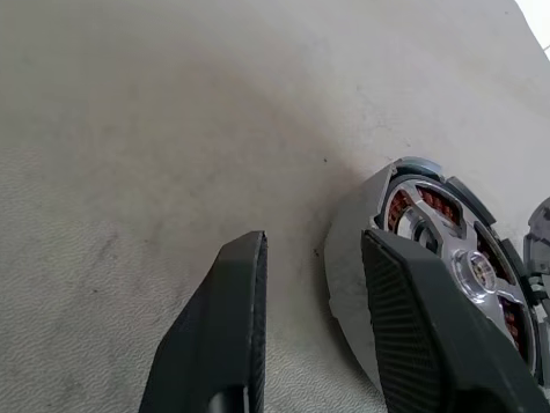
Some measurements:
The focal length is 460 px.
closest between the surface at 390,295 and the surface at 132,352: the surface at 390,295
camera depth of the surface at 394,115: 0.263 m
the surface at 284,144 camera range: 0.187 m
